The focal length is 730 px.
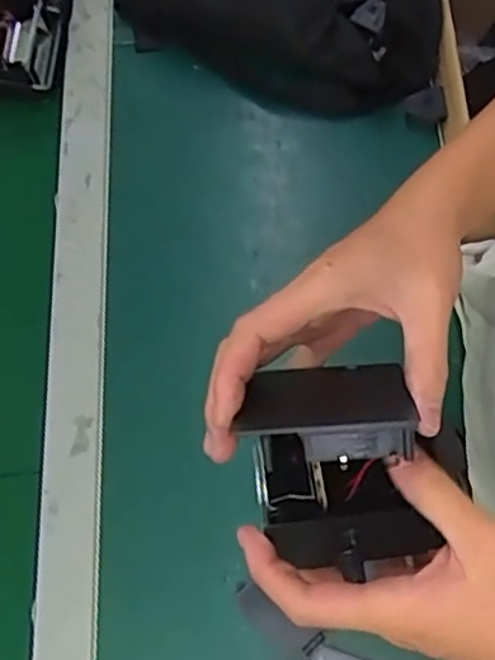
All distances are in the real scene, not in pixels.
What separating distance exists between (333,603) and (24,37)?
25.30 inches

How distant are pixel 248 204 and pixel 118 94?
0.159 metres

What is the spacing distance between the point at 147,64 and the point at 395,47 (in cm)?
23.4

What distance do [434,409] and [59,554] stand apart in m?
0.352

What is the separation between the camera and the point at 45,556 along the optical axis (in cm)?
56.9

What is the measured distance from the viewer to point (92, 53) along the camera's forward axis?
70.9 centimetres

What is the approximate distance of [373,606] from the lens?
0.304 meters

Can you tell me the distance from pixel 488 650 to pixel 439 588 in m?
0.032

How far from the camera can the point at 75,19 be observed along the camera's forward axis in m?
0.730

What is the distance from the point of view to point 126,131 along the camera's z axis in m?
0.672

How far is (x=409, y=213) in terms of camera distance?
34.6 cm

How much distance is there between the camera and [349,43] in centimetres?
62.2

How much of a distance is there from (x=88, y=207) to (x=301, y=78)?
21.9 centimetres

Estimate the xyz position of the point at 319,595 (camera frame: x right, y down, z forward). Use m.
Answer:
(0.031, 0.109, 0.309)

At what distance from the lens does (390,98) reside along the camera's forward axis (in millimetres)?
647

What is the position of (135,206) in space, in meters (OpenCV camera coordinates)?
(-0.092, -0.108, 0.648)

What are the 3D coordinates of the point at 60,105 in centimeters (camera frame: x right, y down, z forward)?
(-17.0, -21.2, 71.2)

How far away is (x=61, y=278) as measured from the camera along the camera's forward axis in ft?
2.099
